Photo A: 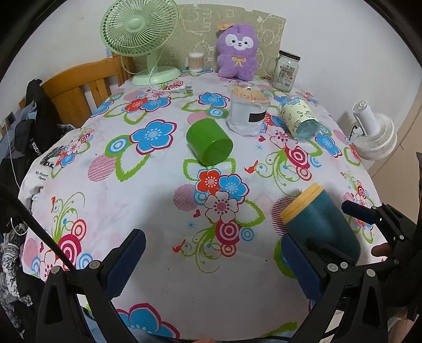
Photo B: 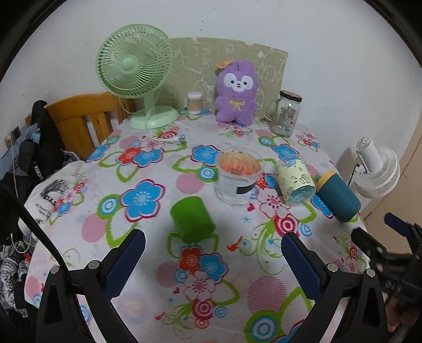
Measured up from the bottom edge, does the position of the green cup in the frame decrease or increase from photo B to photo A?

increase

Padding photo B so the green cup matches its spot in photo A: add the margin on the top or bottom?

bottom

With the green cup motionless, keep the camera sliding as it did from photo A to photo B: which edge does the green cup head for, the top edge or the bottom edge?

the bottom edge

